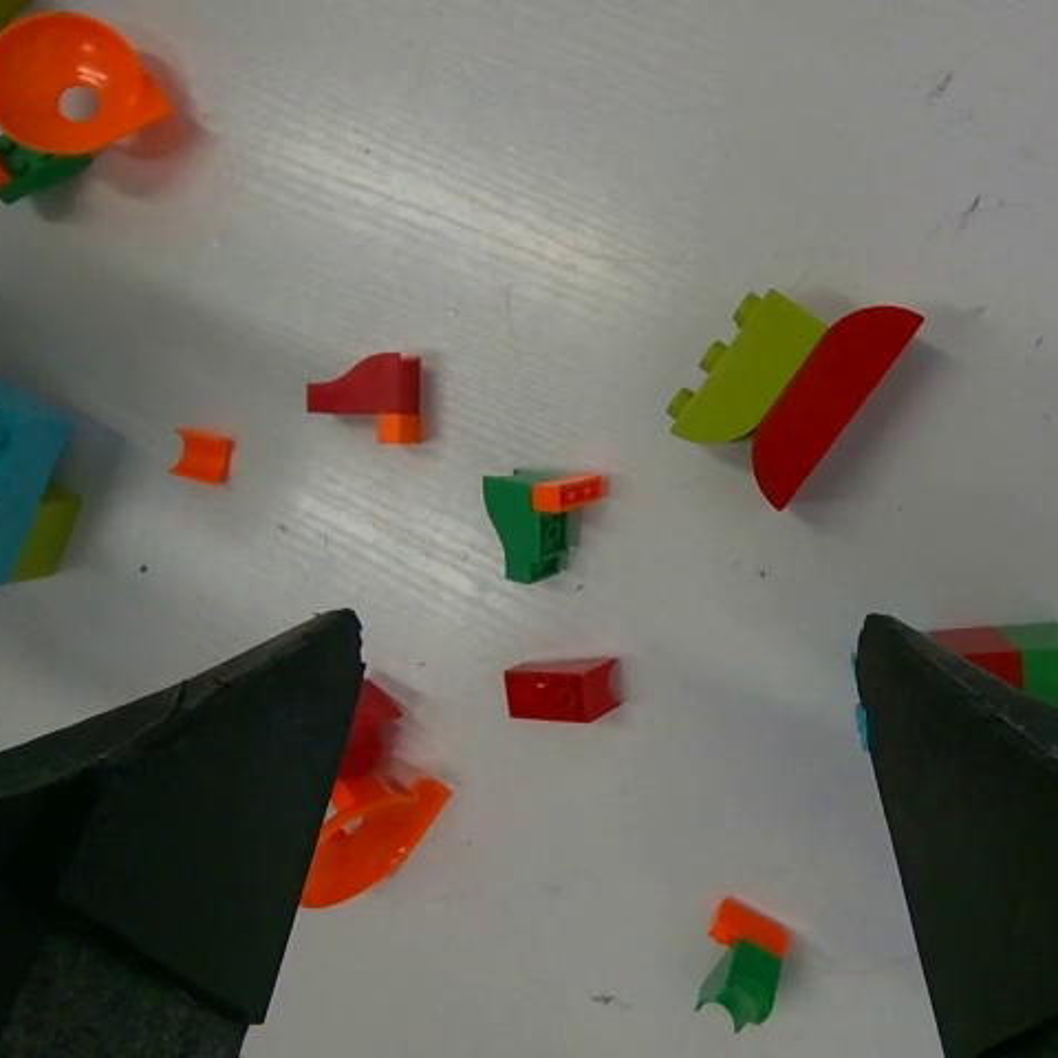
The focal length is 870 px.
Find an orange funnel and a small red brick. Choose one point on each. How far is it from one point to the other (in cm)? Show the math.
Orange funnel: at (62, 78), depth ≈ 27.7 cm
Small red brick: at (563, 688), depth ≈ 27.0 cm
Difference across the image ≈ 25.4 cm
Depth difference = 27.7 − 27.0 = 0.7 cm
Distance = √(difference across the image² + depth difference²) = √(25.4² + 0.7²) = 25.4 cm
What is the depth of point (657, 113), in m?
0.262
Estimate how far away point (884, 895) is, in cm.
27.4
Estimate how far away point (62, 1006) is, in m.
0.075
